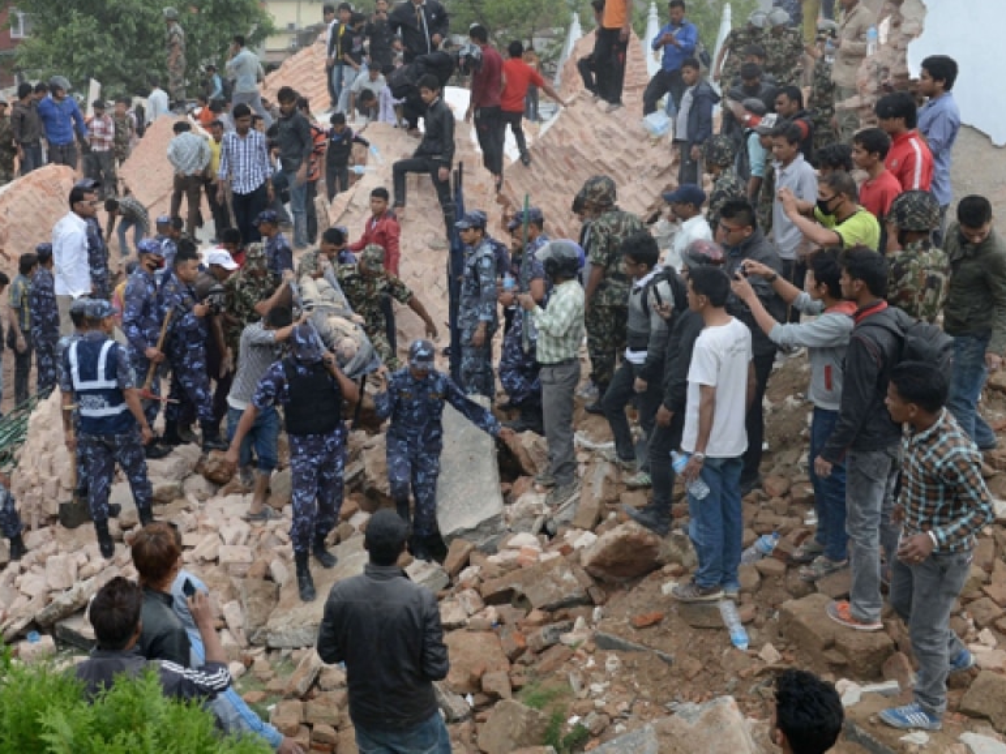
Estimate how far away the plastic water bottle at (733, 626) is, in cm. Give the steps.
Edge pixels: (722, 596), (744, 651)
Physical size ≈ 30.6 cm
Size in the image = √((744 - 722)² + (651 - 596)²) = 59 px
Focal length ≈ 1140 px
Depth = focal length · physical size / size in the image = 1140 · 30.6 / 59 = 591.3 cm
